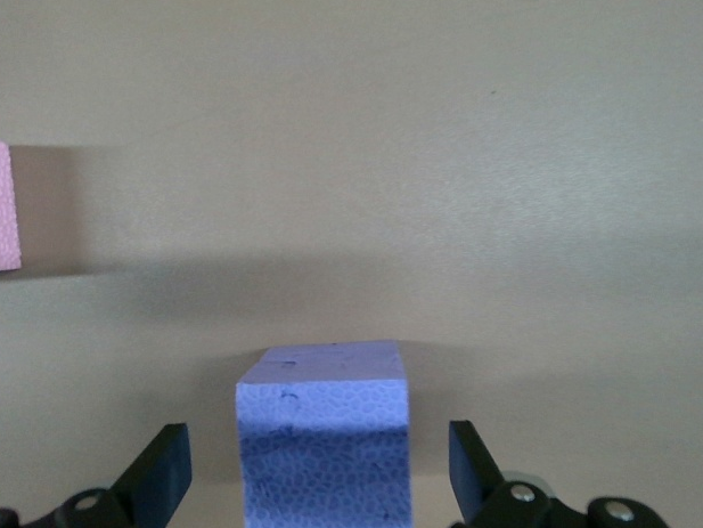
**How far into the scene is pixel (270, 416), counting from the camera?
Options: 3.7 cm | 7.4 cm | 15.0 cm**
15.0 cm

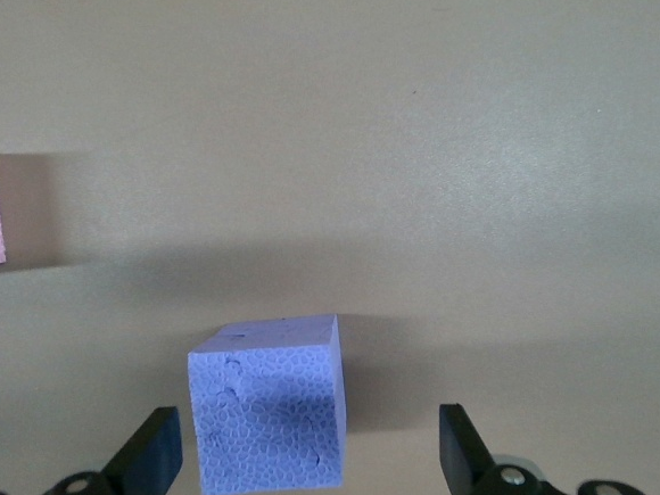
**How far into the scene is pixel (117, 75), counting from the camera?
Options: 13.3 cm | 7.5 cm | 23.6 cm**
23.6 cm

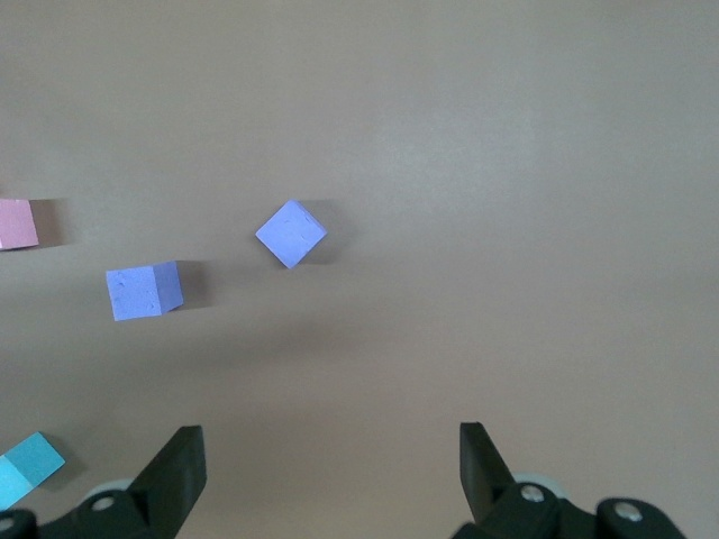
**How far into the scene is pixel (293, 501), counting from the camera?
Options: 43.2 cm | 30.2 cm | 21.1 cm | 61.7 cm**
61.7 cm

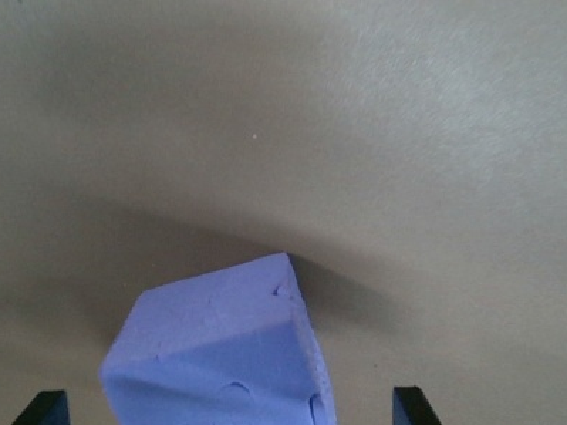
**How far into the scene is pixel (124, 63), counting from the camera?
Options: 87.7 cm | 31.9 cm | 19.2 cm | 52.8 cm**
19.2 cm

